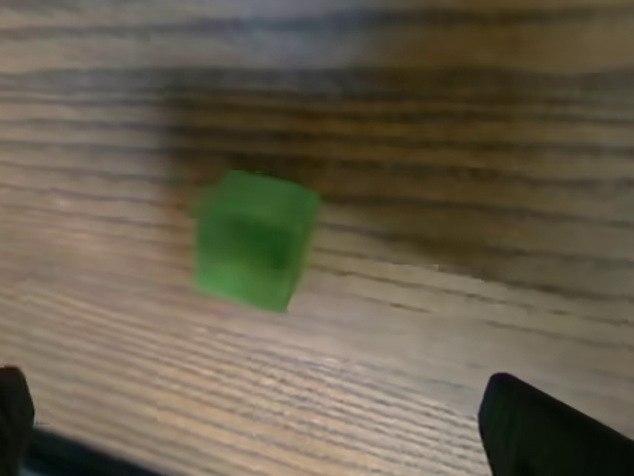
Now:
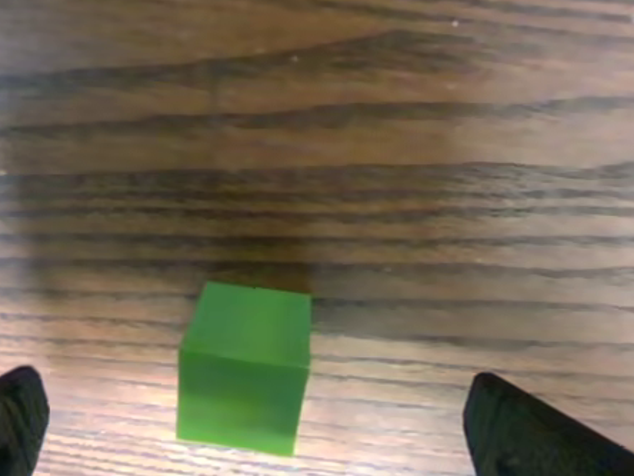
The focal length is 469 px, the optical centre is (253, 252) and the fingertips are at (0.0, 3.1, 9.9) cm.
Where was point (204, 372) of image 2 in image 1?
[215, 229]
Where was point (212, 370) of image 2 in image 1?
[221, 228]
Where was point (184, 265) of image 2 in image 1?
[212, 155]
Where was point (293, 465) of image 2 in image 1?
[298, 356]
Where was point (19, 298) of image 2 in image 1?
[82, 179]
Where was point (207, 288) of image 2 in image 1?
[227, 174]
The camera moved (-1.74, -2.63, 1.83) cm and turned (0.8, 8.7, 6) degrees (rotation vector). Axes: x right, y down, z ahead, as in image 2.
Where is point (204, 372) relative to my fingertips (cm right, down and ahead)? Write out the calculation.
Match in image 1: (215, 229)
Lens distortion: small
With the camera's turn undone = (215, 229) rotated by (-0.8, -8.7, -6) degrees = (140, 243)
Shift in y = 243 − 372 = -129 px
Pixels from centre = 243 − 252 = -9 px
Depth = (focal length × move down − pixels from centre × move ahead) ÷ shift = (469 × (-2.63) − (-9) × 1.83) ÷ (-129) = (-1233.47 − (-16.47)) ÷ (-129) = -1217 ÷ (-129) = 9.4 cm
Right of the camera = (x − centre x) × depth ÷ focal length = (204 − 253) × 9.4 ÷ 469 = -1.0 cm
Down from the camera = (y − centre y) × depth ÷ focal length = (372 − 252) × 9.4 ÷ 469 = 2.4 cm
Offset = (right, down, depth) − fingertips = (-1.0, 2.4, 9.4) − (0.0, 3.1, 9.9) = (-1.0, -0.7, -0.5) cm
Is that point where the fingertips would close? yes
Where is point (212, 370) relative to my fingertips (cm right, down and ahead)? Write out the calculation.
Match in image 1: (221, 228)
Lens distortion: small
With the camera's turn undone = (221, 228) rotated by (-0.8, -8.7, -6) degrees = (146, 241)
Shift in y = 241 − 370 = -129 px
Pixels from centre = 241 − 252 = -11 px
Depth = (focal length × move down − pixels from centre × move ahead) ÷ shift = (469 × (-2.63) − (-11) × 1.83) ÷ (-129) = (-1233.47 − (-20.13)) ÷ (-129) = -1213.34 ÷ (-129) = 9.4 cm
Right of the camera = (x − centre x) × depth ÷ focal length = (212 − 253) × 9.4 ÷ 469 = -0.8 cm
Down from the camera = (y − centre y) × depth ÷ focal length = (370 − 252) × 9.4 ÷ 469 = 2.4 cm
Offset = (right, down, depth) − fingertips = (-0.8, 2.4, 9.4) − (0.0, 3.1, 9.9) = (-0.8, -0.7, -0.5) cm
Is that point where the fingertips would close? yes
